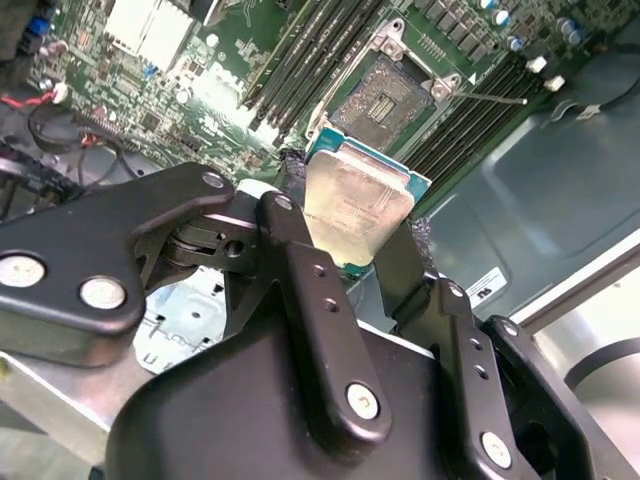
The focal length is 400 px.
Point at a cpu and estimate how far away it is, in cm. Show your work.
Location: (360, 196)
Opposite edges: (305, 176), (394, 229)
Apparent size = √((394 - 305)² + (229 - 176)²) = 104 px
True size ≈ 4.0 cm
Depth = focal length × true size / apparent size = 400 × 4.0 / 104 = 15.4 cm
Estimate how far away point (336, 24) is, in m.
0.26
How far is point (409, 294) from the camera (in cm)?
12.9
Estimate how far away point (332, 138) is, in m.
0.14
